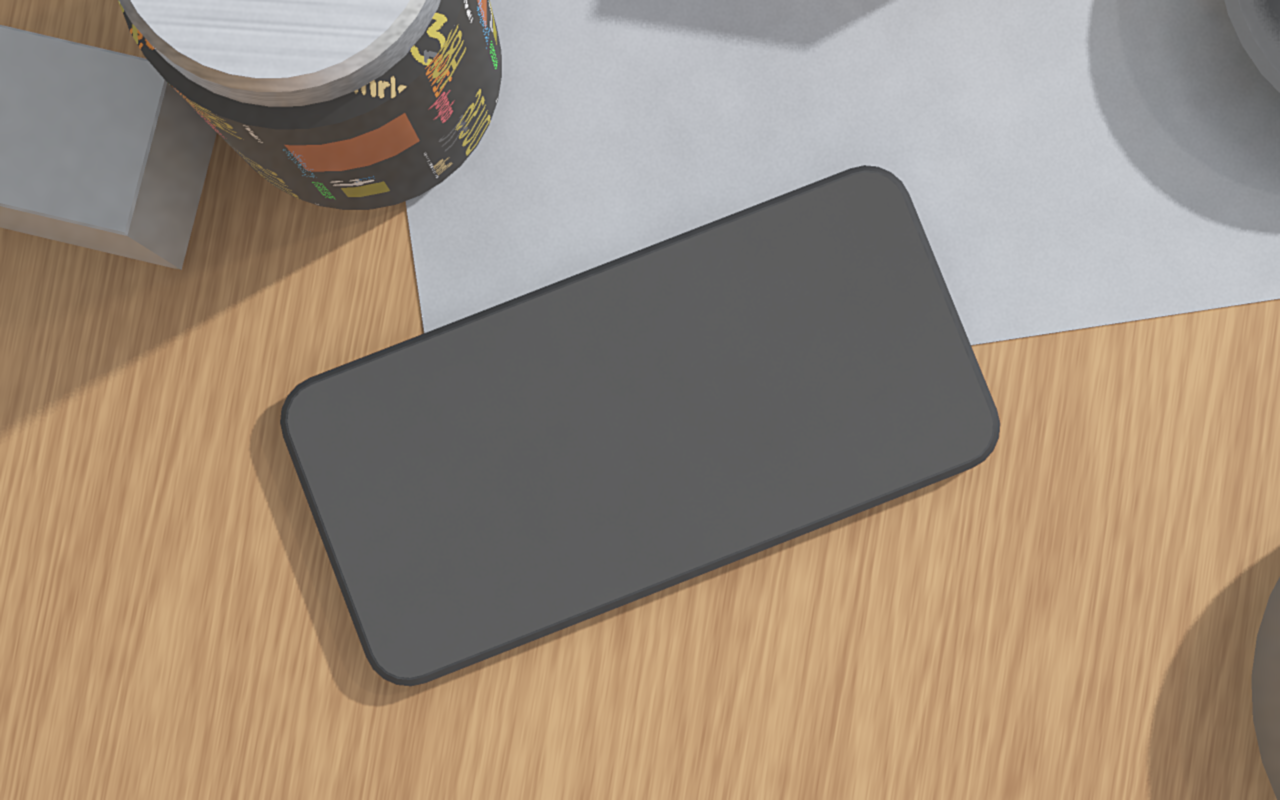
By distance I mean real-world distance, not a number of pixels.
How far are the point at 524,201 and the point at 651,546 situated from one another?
0.09 meters

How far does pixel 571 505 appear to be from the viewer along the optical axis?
0.44 meters

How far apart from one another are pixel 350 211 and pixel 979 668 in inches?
7.02

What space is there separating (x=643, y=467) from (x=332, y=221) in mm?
92

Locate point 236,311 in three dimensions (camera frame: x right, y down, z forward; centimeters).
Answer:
(-9.3, -2.0, 44.8)

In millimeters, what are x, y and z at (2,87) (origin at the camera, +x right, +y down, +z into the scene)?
(-132, -65, 403)

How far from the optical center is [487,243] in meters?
0.45

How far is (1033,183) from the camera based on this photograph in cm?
45.0

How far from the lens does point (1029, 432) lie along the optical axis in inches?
17.56

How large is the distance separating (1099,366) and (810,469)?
2.84 inches

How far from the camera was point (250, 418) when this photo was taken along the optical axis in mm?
446

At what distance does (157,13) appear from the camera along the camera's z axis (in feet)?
1.12

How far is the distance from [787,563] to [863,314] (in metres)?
0.06

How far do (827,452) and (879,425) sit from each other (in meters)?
0.01

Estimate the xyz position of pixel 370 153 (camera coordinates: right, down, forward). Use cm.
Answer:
(-5.4, -4.9, 39.0)

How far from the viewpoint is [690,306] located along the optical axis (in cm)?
43.9

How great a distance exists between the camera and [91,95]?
40.3 centimetres

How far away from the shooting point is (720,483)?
436 mm
